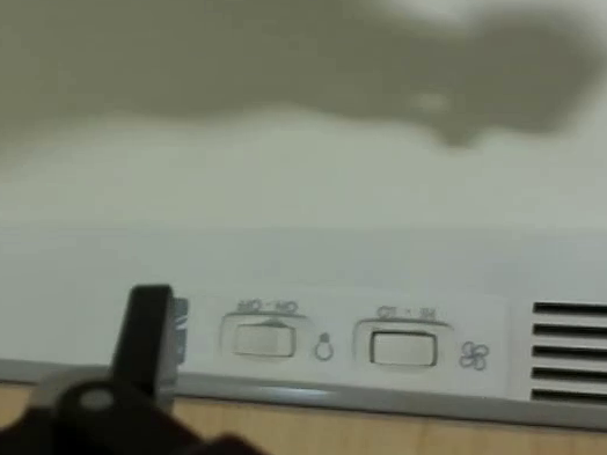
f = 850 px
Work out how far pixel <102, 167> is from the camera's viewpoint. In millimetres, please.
That's 276 mm.
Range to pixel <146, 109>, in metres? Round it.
It's roughly 0.25 m from the lens.
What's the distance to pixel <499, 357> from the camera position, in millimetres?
Somewhere near 268 mm.
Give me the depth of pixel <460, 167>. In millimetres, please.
Maybe 252 mm.
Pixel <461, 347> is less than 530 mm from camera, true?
yes
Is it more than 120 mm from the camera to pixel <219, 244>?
yes
